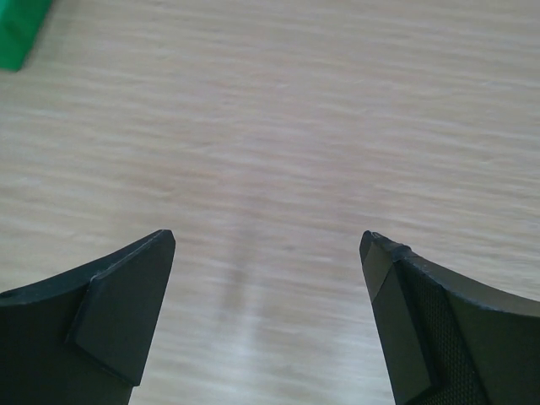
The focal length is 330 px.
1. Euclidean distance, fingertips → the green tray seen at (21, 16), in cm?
45 cm.
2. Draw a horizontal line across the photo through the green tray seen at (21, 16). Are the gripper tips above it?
No.
